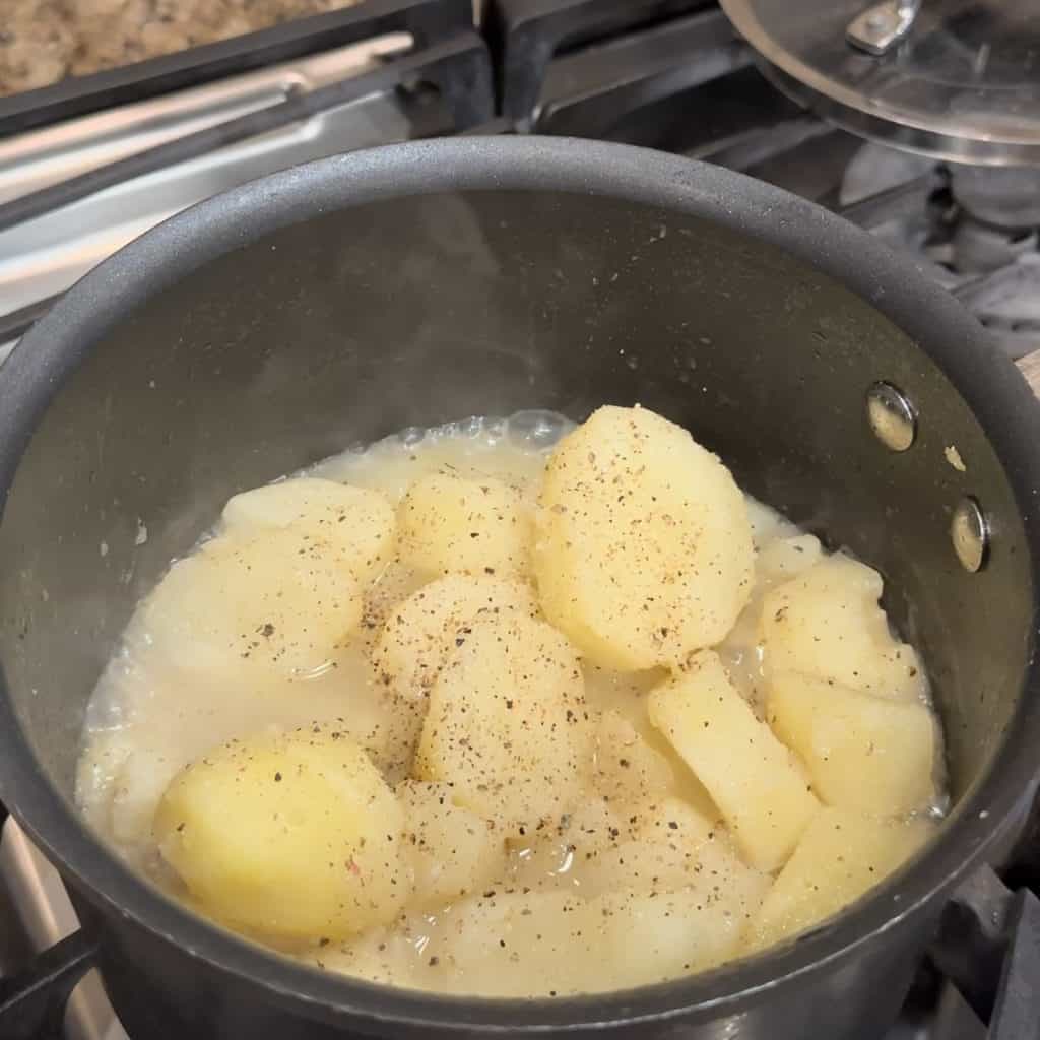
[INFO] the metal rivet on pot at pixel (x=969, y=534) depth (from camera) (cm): 39.4
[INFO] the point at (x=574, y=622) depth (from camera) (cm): 41.5
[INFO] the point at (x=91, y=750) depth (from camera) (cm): 41.8
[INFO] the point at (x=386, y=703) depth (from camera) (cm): 42.0
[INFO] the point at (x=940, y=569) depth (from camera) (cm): 41.5
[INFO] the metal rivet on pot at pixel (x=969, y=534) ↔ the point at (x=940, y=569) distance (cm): 2.3
